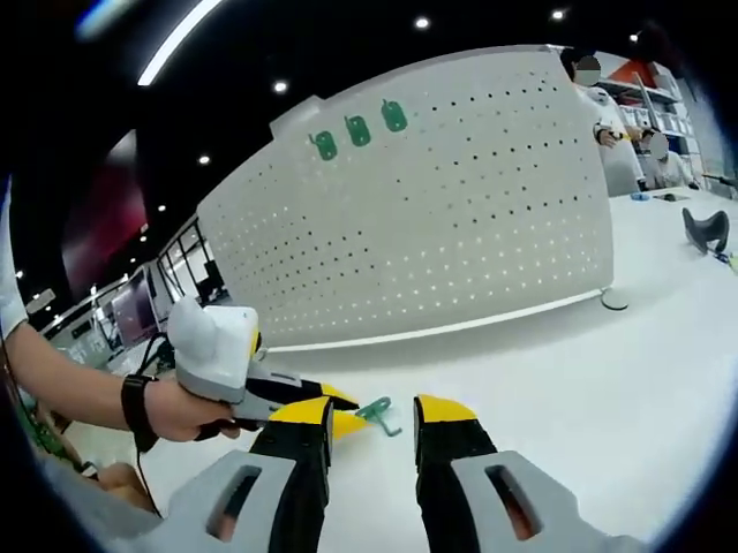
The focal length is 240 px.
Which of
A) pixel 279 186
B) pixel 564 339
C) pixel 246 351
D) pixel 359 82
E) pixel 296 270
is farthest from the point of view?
pixel 359 82

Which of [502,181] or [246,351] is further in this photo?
[502,181]

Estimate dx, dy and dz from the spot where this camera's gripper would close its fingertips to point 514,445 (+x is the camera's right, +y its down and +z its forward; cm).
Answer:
(10.8, 8.0, 1.8)

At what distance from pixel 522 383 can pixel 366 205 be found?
29.0 cm

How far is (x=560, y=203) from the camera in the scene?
0.771ft

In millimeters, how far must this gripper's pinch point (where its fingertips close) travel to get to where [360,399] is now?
180

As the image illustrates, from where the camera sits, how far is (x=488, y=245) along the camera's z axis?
0.291m

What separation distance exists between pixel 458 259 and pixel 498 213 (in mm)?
83

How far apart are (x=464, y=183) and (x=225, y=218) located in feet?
1.383

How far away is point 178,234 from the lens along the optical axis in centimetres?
452.3

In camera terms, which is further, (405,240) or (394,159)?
(405,240)

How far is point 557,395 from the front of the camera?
16.6 cm

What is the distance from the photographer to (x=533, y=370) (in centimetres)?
21.3

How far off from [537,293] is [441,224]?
0.569 feet

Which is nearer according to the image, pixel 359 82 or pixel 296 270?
pixel 296 270

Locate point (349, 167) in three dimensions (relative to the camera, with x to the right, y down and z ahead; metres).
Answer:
(-0.031, -0.159, 0.302)

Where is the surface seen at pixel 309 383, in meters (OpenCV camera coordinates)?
(-0.068, 0.106, 0.241)

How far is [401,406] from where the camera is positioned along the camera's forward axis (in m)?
0.249

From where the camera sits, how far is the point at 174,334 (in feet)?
0.426

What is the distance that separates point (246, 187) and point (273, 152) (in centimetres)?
8.5

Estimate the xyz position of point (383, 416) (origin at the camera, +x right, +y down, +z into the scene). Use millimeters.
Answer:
(12, 146, 242)

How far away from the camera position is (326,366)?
38.0 cm

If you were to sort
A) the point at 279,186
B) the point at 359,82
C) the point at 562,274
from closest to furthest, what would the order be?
the point at 562,274
the point at 279,186
the point at 359,82

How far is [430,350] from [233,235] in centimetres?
40.6

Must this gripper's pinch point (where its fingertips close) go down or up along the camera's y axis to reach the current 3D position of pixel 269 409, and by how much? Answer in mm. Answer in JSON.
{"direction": "down", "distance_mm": 50}

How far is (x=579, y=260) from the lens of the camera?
0.252m

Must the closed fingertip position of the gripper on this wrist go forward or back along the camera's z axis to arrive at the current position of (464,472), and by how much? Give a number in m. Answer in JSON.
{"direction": "back", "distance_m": 0.078}
